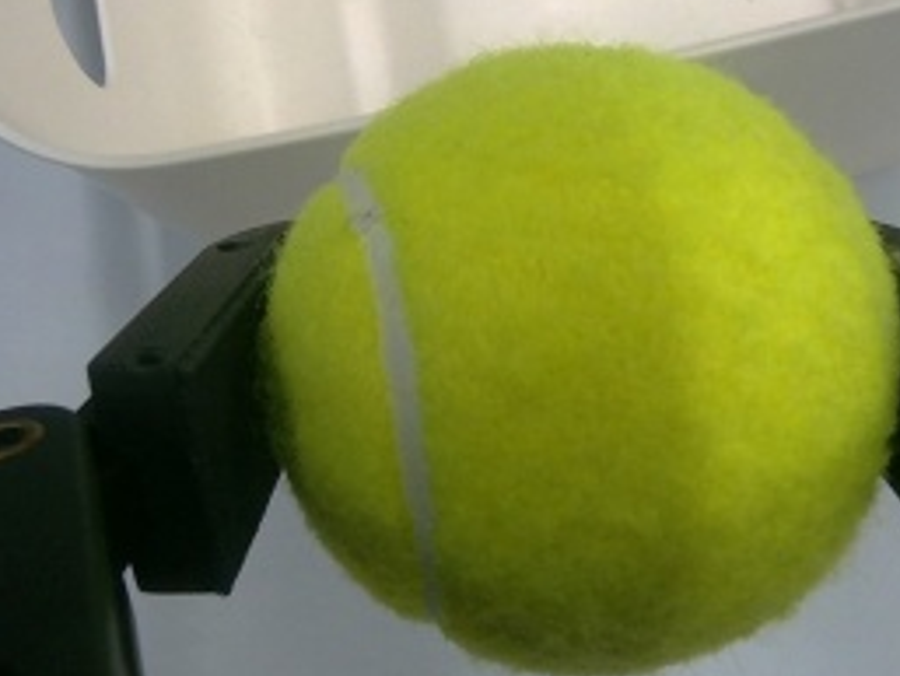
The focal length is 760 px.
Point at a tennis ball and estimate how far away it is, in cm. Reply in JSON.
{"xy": [586, 330], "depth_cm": 6.6}
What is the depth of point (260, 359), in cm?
8.3
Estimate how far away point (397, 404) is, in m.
0.068
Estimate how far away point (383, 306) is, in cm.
6.9
